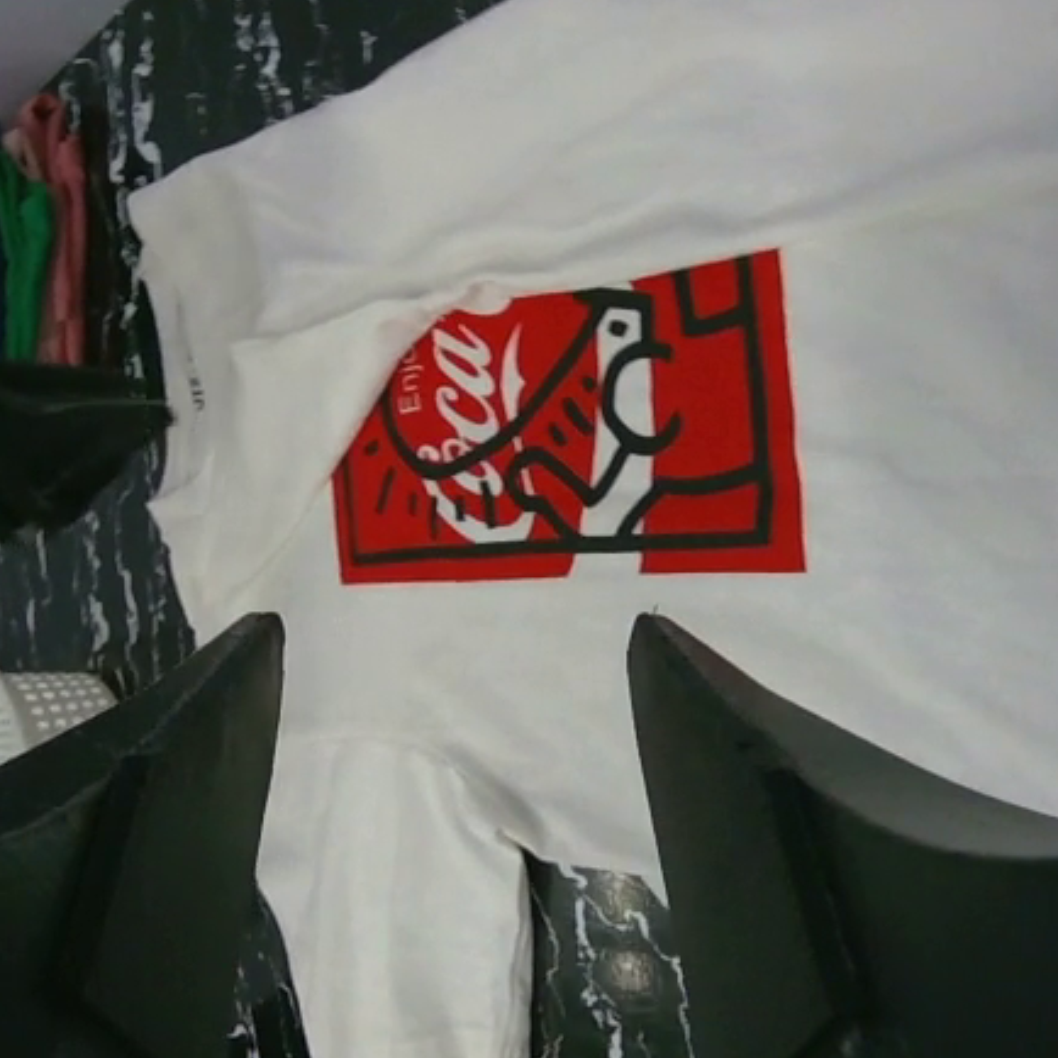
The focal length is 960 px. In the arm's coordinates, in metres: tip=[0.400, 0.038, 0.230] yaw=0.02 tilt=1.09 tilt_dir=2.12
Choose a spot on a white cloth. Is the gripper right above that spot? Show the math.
White cloth: at (969, 115)
Where the gripper would land: (924, 564)
Error right in the image ≈ 0.017 m
Error up in the image ≈ 0.137 m
Image right, in the arm's axes = (cos(yaw), sin(yaw)) = (cos(0.02), sin(0.02)) = (1.000, 0.020)
Image up, in the arm's axes = (-sin(yaw), cos(yaw)) = (-0.020, 1.000)
Move = error right · image right + error up · image up = 0.017 · (1.000, 0.020) + 0.137 · (-0.020, 1.000) = (0.014, 0.137) m
Target = tip + move = (0.400, 0.038) + (0.014, 0.137) = (0.414, 0.175) m
Length of the move = √(0.014² + 0.137²) = 0.138 m
Lined up (within 0.02 m)? 0.138 ≥ 0.02, so no
